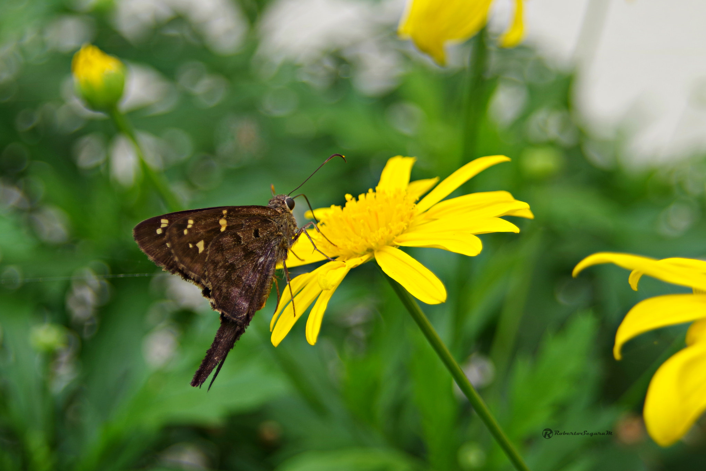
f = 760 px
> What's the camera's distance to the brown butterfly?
Roughly 14.9 cm from the viewpoint.
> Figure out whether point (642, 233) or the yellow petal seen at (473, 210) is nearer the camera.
The yellow petal seen at (473, 210) is in front.
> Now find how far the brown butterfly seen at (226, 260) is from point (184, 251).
It comes to 0.9 cm.
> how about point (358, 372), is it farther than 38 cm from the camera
No
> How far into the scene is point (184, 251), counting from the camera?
Maybe 14.3 cm.
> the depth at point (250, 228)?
Close to 15.3 cm.
